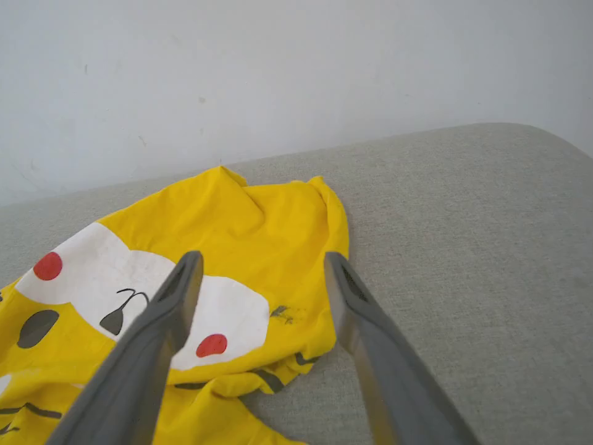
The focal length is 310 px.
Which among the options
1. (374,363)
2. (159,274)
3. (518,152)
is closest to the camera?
(374,363)

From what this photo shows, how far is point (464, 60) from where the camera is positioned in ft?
1.516

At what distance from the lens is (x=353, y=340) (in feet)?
0.280

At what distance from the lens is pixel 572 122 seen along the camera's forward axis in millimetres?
549

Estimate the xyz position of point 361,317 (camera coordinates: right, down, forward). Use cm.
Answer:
(1.7, 2.6, 8.5)

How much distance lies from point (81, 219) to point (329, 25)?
1.327 feet

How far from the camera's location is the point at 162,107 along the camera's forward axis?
46.6 cm

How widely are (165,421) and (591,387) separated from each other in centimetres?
23.3

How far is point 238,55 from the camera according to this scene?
1.399 feet

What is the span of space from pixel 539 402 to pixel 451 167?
0.723 feet

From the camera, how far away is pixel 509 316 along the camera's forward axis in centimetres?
20.6

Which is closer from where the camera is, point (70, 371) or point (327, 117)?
point (70, 371)

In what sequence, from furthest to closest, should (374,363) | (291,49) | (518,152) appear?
1. (291,49)
2. (518,152)
3. (374,363)

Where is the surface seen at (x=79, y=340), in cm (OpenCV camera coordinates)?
(-15.7, 8.6, 20.4)

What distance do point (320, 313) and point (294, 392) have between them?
4.8 cm

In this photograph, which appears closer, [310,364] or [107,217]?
[310,364]

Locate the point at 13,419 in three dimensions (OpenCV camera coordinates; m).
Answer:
(-0.176, 0.124, 0.165)

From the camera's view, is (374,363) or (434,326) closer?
(374,363)

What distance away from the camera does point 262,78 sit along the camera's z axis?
451 millimetres

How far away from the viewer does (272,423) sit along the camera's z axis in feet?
0.561

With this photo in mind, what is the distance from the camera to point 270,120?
500 millimetres

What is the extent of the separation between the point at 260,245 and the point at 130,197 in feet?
0.679

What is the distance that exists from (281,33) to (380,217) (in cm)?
30.1
